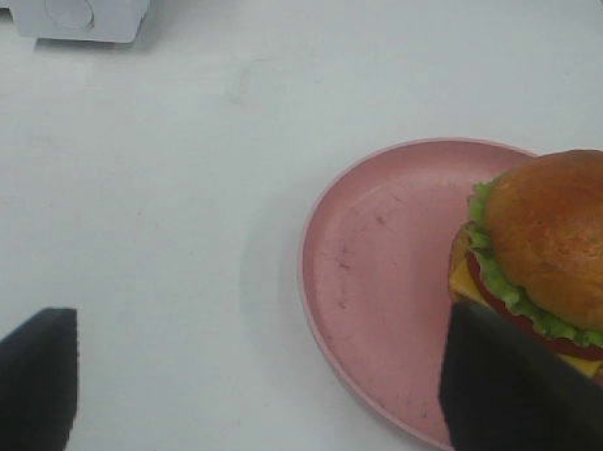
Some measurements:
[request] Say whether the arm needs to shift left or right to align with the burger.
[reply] right
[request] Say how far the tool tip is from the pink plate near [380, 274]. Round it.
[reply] 29 centimeters
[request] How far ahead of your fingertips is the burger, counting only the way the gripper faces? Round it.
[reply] 17 centimeters
